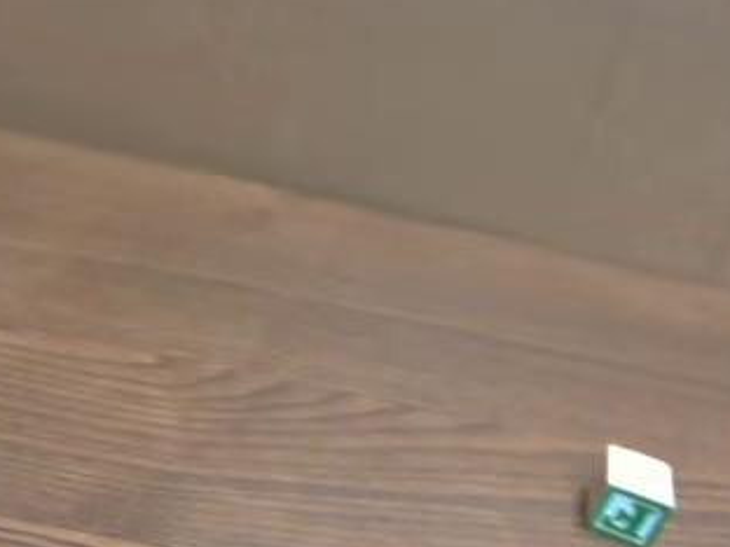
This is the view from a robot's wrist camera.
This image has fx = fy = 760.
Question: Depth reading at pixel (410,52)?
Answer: 57.5 cm.

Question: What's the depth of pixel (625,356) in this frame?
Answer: 49.9 cm.

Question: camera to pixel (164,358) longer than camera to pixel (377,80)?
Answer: Nope.

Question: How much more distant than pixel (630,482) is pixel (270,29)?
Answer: 23.6 cm.

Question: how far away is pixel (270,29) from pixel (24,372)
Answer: 32.9 cm.

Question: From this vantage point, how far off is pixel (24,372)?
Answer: 35.8 cm.

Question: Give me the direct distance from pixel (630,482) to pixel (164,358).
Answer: 23.4 cm.

